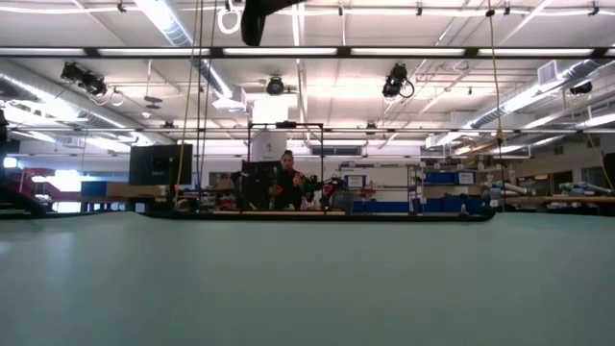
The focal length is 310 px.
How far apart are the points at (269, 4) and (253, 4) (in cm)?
2.4
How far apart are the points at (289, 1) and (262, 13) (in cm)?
4.0
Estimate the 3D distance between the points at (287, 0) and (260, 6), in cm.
3.7
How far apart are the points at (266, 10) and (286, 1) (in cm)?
2.9
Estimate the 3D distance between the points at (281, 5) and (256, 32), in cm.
5.3
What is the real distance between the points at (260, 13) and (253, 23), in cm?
1.7
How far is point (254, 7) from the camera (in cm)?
42.6
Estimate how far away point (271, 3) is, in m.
0.415
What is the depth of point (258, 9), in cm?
42.8
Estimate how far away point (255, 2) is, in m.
0.420
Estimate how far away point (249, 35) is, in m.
0.454
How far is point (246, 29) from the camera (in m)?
0.446
